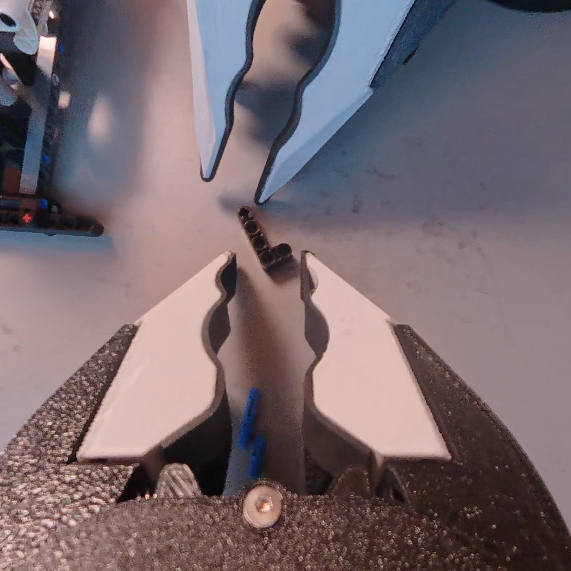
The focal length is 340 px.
Between the black L-shaped beam at pixel (263, 242) and the grey table at pixel (479, 239), the distance is 101 millimeters.
With point (68, 545) set to zero depth, point (460, 202) sits at 121 millimeters.
The distance from the camera to the black L-shaped beam at pixel (263, 242) comes out to 155 millimeters.
The camera sees the grey table at pixel (479, 239) at a depth of 163 millimeters.
Checking point (414, 478) against point (4, 442), the farther from the camera turns out to be point (4, 442).
From the viewpoint of this photo, point (379, 152) is 172 millimeters away.
The camera depth at point (313, 43) is 185 millimeters.
From the look of it, point (44, 453) is 60 millimeters from the camera.
